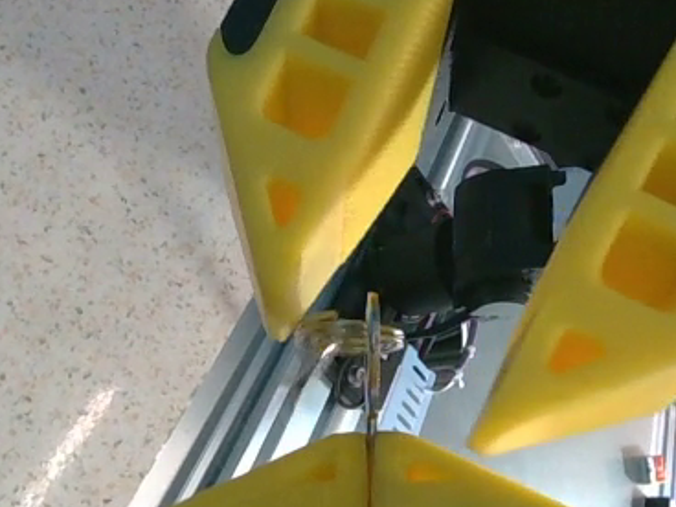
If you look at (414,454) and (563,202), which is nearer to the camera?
(414,454)

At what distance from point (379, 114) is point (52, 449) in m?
0.297

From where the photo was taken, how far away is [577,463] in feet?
2.257

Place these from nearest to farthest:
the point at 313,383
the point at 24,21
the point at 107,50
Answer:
the point at 24,21
the point at 107,50
the point at 313,383

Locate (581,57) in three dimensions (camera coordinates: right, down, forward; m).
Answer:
(0.046, -0.037, 0.131)

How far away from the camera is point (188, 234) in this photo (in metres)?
0.417

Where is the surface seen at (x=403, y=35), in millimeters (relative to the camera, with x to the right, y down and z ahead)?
(9, -30, 98)

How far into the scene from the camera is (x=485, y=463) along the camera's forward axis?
57.8 cm

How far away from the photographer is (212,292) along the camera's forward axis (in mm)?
421

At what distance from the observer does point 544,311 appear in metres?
0.086

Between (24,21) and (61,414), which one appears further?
(24,21)

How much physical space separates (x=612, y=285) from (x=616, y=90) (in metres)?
0.056

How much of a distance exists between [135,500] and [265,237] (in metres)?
0.309

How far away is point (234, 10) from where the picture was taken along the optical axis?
101 millimetres

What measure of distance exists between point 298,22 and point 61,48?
0.322 meters

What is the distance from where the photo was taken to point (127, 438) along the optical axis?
14.41 inches

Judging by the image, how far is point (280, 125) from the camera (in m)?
0.097
